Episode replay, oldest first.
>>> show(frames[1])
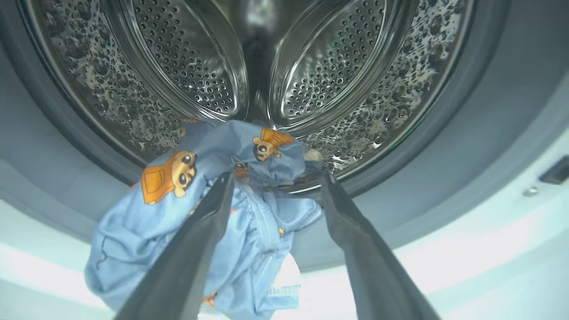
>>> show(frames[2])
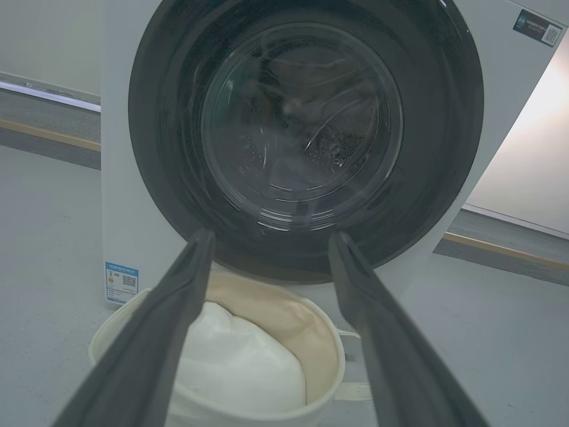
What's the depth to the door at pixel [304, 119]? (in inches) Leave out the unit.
17.1
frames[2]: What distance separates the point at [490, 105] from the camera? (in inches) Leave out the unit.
15.6
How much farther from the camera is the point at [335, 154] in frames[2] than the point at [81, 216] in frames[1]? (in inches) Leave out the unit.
12.1
